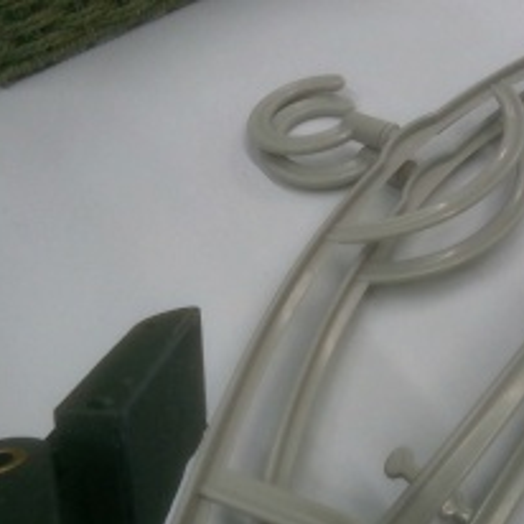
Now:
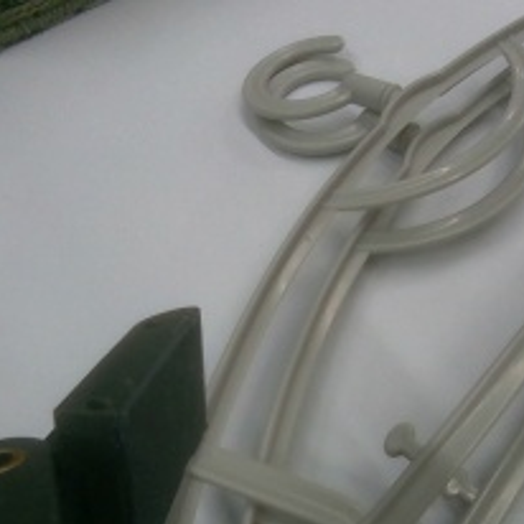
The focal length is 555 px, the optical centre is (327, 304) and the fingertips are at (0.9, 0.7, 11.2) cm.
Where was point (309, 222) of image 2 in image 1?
[312, 254]
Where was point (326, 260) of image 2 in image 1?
[327, 290]
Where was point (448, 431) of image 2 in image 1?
[446, 453]
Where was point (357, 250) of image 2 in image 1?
[357, 281]
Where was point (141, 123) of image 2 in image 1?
[150, 154]
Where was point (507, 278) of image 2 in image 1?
[499, 309]
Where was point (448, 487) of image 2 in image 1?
[444, 508]
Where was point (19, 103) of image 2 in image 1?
[31, 133]
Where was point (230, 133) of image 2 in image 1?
[236, 166]
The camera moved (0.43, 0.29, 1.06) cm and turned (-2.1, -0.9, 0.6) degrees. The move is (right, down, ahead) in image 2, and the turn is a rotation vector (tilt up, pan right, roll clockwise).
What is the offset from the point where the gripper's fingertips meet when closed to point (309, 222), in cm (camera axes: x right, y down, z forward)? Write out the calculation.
Same point in image 1: (312, 254)
Lens distortion: small
With the camera's turn undone = (312, 254) rotated by (2.1, 0.9, -0.6) degrees = (320, 234)
Disparity in y = 234 − 222 = 12 px
Pixels from centre = 234 − 304 = -70 px
Depth = (focal length × move down − pixels from centre × move ahead) / disparity = (555 × 0.29 − (-70) × 1.06) / 12 = (160.95 − (-74.2)) / 12 = 235.15 / 12 = 19.6 cm
Right of the camera = (x − centre x) × depth / focal length = (309 − 327) × 19.6 / 555 = -0.6 cm
Down from the camera = (y − centre y) × depth / focal length = (222 − 304) × 19.6 / 555 = -2.9 cm
Offset = (right, down, depth) − fingertips = (-0.6, -2.9, 19.6) − (0.9, 0.7, 11.2) = (-1.5, -3.6, 8.4) cm
Between the fingers? no
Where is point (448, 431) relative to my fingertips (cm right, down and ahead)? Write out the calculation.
Same point in image 1: (446, 453)
Lens distortion: small
With the camera's turn undone = (446, 453) rotated by (2.1, 0.9, -0.6) degrees = (455, 431)
Disparity in x = 455 − 448 = 7 px, too small to triangulate
Estimated depth ≈ 16.8 cm
Right of the camera = (x − centre x) × depth / focal length = (448 − 327) × 16.8 / 555 = 3.7 cm
Down from the camera = (y − centre y) × depth / focal length = (431 − 304) × 16.8 / 555 = 3.8 cm
Offset = (right, down, depth) − fingertips = (3.7, 3.8, 16.8) − (0.9, 0.7, 11.2) = (2.8, 3.1, 5.6) cm
Between the fingers? no
